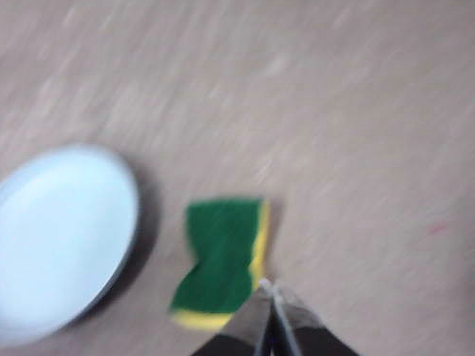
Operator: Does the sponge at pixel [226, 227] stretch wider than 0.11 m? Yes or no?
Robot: No
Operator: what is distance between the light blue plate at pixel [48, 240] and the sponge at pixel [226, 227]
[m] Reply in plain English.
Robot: That's roughly 0.203 m.
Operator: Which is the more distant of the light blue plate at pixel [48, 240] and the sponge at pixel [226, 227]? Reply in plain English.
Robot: The light blue plate.
